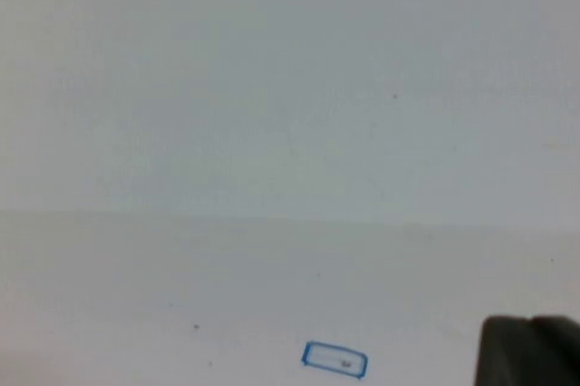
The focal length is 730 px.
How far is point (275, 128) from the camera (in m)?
0.619
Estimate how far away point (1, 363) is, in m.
0.431
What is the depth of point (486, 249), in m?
0.622
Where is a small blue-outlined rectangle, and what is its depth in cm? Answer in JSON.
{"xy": [333, 359], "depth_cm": 46.2}
